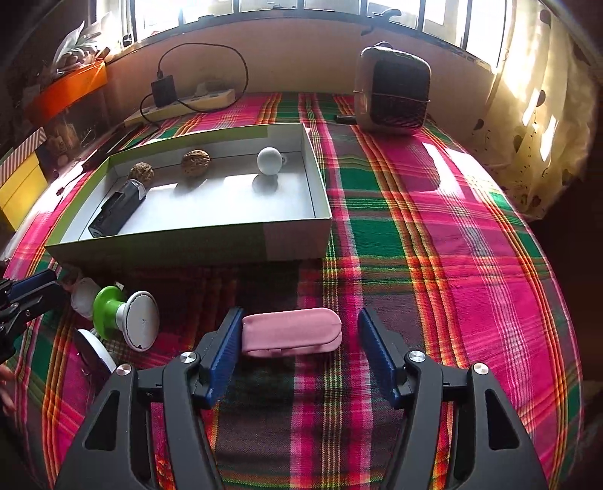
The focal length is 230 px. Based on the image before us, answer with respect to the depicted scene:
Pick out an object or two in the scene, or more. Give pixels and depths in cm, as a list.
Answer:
- shallow box (189, 245): 12.5 cm
- small heater (392, 96): 24.1 cm
- pink case (292, 336): 10.0 cm
- white ball (270, 160): 19.2 cm
- green-and-white knob (121, 313): 9.3 cm

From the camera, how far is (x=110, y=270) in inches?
5.35

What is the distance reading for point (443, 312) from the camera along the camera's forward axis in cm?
12.6

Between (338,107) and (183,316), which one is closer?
(183,316)

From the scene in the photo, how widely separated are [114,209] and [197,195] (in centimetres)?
8.0

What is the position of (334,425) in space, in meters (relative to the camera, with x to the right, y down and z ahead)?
(0.017, 0.083, 0.088)

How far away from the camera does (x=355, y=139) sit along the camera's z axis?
0.896ft

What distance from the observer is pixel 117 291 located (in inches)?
4.14

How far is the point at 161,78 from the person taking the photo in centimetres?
31.2

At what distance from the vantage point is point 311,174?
182 mm

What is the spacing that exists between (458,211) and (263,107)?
0.357 metres

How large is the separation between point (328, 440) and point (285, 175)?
0.204 meters

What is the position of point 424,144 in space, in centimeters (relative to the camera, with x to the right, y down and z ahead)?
(19.2, -16.6, 29.0)

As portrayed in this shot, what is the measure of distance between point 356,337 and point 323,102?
43.6 centimetres

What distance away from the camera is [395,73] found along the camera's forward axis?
0.216m

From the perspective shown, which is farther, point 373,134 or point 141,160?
point 373,134

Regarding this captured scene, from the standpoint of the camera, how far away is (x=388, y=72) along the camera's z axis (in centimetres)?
21.7

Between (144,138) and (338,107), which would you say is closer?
(144,138)
